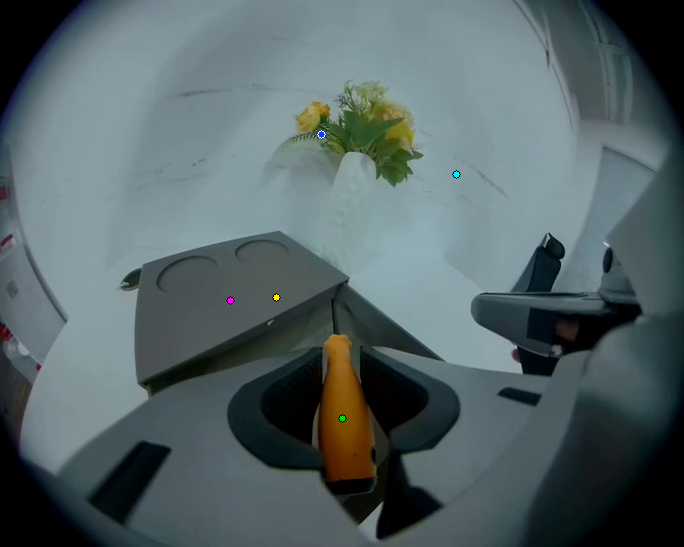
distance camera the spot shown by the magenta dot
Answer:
From the viewpoint of this photo, the spot shown by the magenta dot is 13 cm away.
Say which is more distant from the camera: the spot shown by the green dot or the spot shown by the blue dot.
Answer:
Of the spot shown by the green dot and the spot shown by the blue dot, the more remote from the camera is the spot shown by the blue dot.
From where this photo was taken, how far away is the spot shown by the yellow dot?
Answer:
The spot shown by the yellow dot has a depth from the camera of 15 cm.
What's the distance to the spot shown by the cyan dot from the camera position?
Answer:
The camera is separated from the spot shown by the cyan dot by 33 cm.
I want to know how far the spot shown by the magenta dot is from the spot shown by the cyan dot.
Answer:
A straight line from the spot shown by the magenta dot to the spot shown by the cyan dot would be 53 cm long.
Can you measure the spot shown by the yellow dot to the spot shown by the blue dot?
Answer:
The straight-line distance between the spot shown by the yellow dot and the spot shown by the blue dot is 22 cm.
